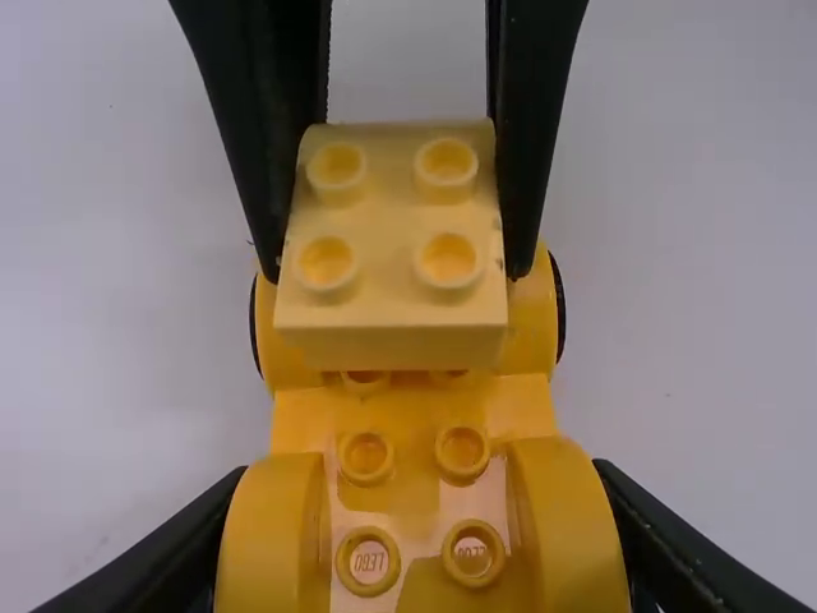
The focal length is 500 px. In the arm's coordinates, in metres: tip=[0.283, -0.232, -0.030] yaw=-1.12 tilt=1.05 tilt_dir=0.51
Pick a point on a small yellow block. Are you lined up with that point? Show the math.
Small yellow block: at (392, 284)
Where the gripper would land if lowered straight down: (422, 492)
Offset right in the image ≈ 0.000 m
Offset up in the image ≈ 0.020 m
Image right, in the arm's axes = (cos(yaw), sin(yaw)) = (cos(-1.12), sin(-1.12)) = (0.436, -0.900)
Image up, in the arm's axes = (-sin(yaw), cos(yaw)) = (0.900, 0.436)
Move = offset right * image right + offset up * image up = 0.000 * (0.436, -0.900) + 0.020 * (0.900, 0.436) = (0.018, 0.009) m
Target = tip + move = (0.283, -0.232) + (0.018, 0.009) = (0.301, -0.223) m
Distance to move = sqrt(0.018^2 + 0.009^2) = 0.02012 m
Lined up (within 0.02 m)? 0.02012 >= 0.02, so no
